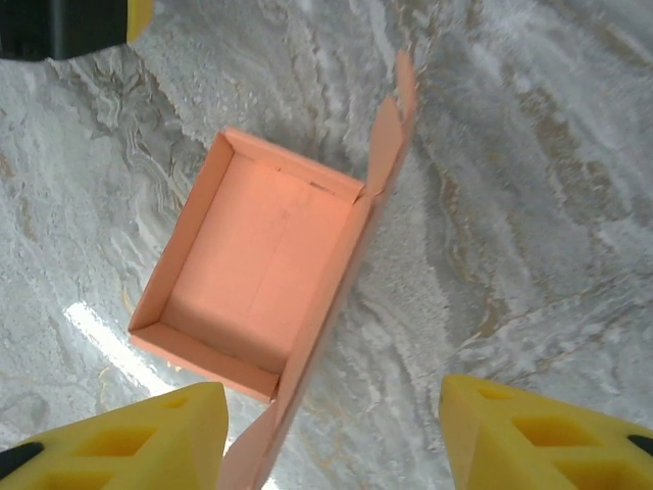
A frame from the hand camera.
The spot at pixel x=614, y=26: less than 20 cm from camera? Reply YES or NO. NO.
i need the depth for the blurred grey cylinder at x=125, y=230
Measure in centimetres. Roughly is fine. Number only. No blurred grey cylinder visible.
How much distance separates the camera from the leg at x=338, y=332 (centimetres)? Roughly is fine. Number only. No leg in this image.
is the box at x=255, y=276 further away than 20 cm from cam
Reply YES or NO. YES.
